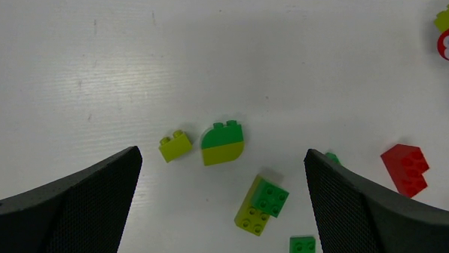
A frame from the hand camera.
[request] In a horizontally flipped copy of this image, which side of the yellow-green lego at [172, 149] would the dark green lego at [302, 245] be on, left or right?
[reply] left
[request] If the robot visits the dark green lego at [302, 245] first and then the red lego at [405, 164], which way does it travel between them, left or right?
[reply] right
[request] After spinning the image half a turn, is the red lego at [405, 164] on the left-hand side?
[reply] yes
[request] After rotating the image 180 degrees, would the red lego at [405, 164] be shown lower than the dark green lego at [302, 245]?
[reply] yes
